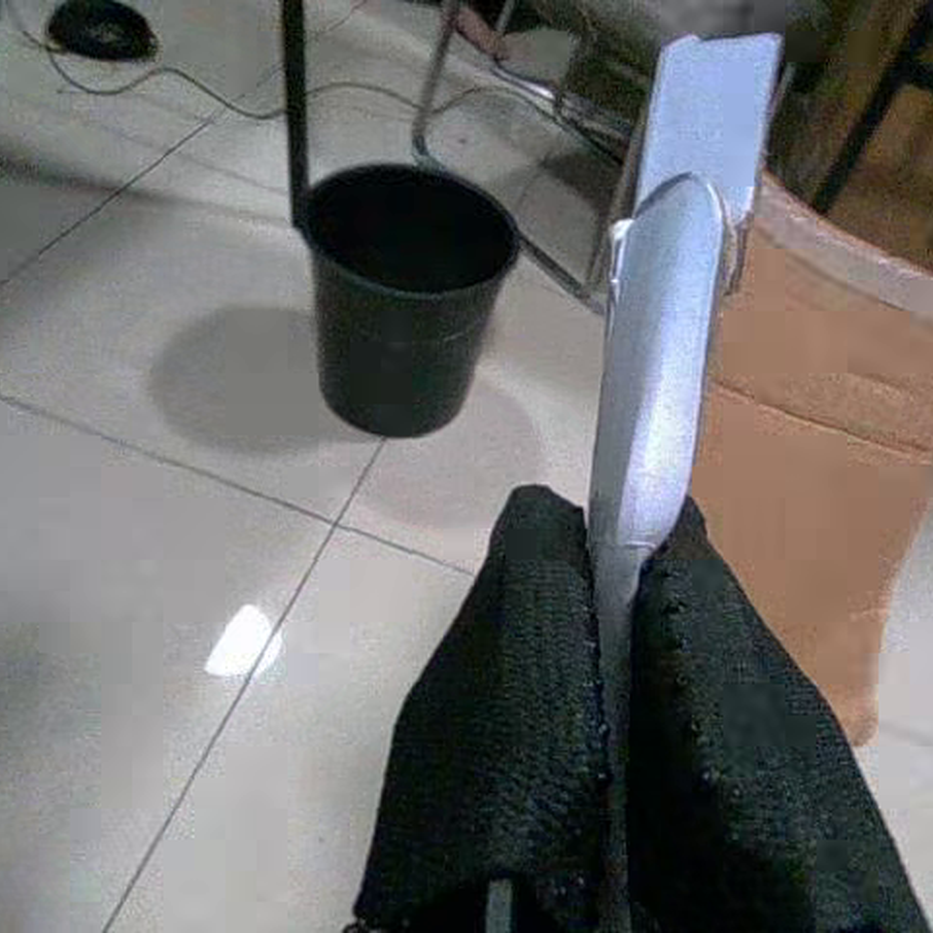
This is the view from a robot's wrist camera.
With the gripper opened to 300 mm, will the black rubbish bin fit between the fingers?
Yes
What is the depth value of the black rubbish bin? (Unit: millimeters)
Approx. 868 mm
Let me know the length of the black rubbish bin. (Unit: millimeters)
Approx. 318 mm
